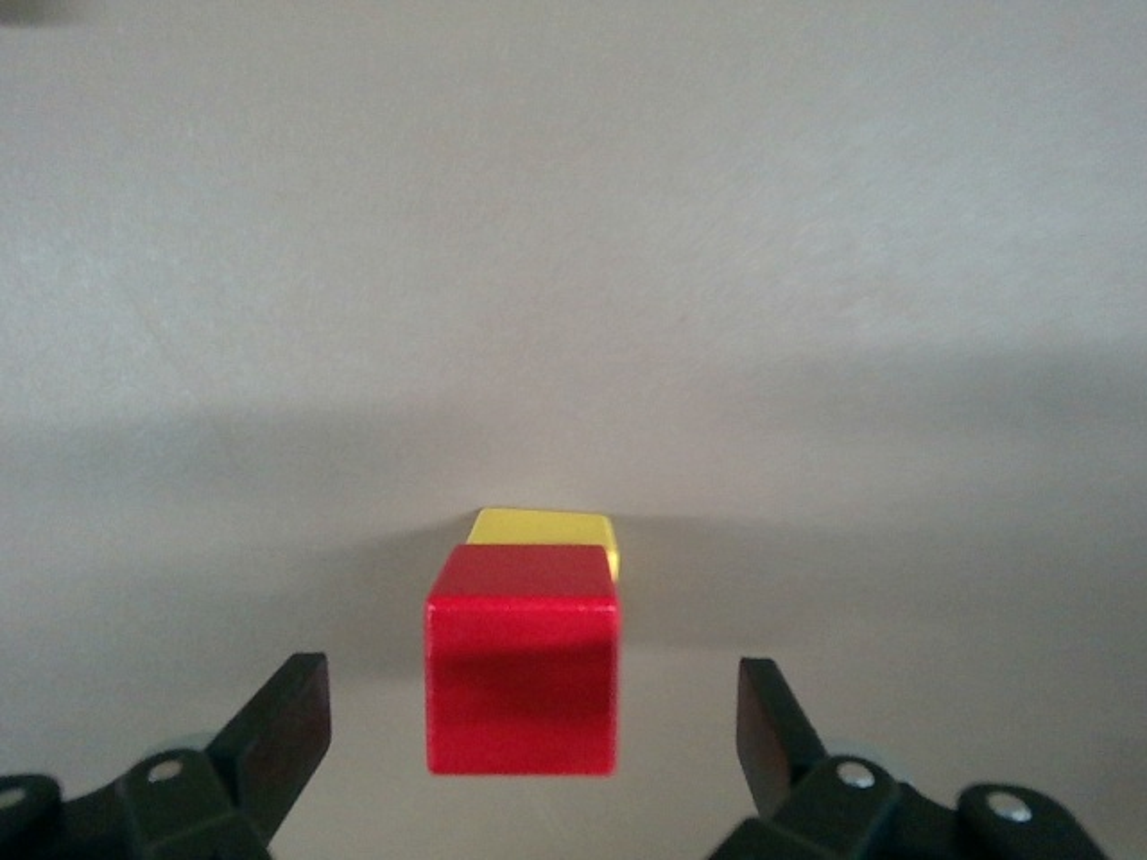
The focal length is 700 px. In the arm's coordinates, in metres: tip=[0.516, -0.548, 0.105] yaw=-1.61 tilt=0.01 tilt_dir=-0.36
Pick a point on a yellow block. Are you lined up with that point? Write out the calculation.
Yellow block: pixel (499, 524)
Where the gripper would land: (539, 669)
Error right in the image ~ -0.019 m
Error up in the image ~ 0.023 m
Image right, in the arm's axes = (cos(yaw), sin(yaw)) = (cos(-1.61), sin(-1.61)) = (-0.039, -0.999)
Image up, in the arm's axes = (-sin(yaw), cos(yaw)) = (0.999, -0.039)
Move = error right * image right + error up * image up = -0.019 * (-0.039, -0.999) + 0.023 * (0.999, -0.039) = (0.024, 0.018) m
Target = tip + move = (0.516, -0.548) + (0.024, 0.018) = (0.540, -0.530) m
Distance to move = sqrt(0.024**2 + 0.018**2) = 0.030 m
Lined up (within 0.02 m)? 0.030 >= 0.02, so no
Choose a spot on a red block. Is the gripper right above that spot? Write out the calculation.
Red block: pixel (524, 619)
Where the gripper would land: (539, 669)
Error right in the image ~ -0.004 m
Error up in the image ~ 0.014 m
Image right, in the arm's axes = (cos(yaw), sin(yaw)) = (cos(-1.61), sin(-1.61)) = (-0.039, -0.999)
Image up, in the arm's axes = (-sin(yaw), cos(yaw)) = (0.999, -0.039)
Move = error right * image right + error up * image up = -0.004 * (-0.039, -0.999) + 0.014 * (0.999, -0.039) = (0.014, 0.003) m
Target = tip + move = (0.516, -0.548) + (0.014, 0.003) = (0.530, -0.545) m
Distance to move = sqrt(0.014**2 + 0.003**2) = 0.014 m
Lined up (within 0.02 m)? 0.014 < 0.02, so yes
